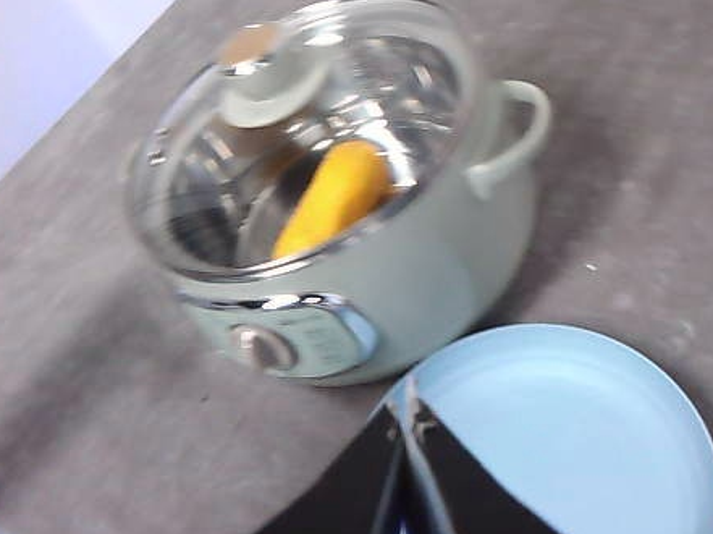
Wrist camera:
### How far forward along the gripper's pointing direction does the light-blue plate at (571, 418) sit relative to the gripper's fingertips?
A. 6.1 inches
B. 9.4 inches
B. 9.4 inches

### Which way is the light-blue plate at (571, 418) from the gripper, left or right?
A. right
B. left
A. right

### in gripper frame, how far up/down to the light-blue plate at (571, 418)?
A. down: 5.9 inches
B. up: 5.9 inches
A. down: 5.9 inches

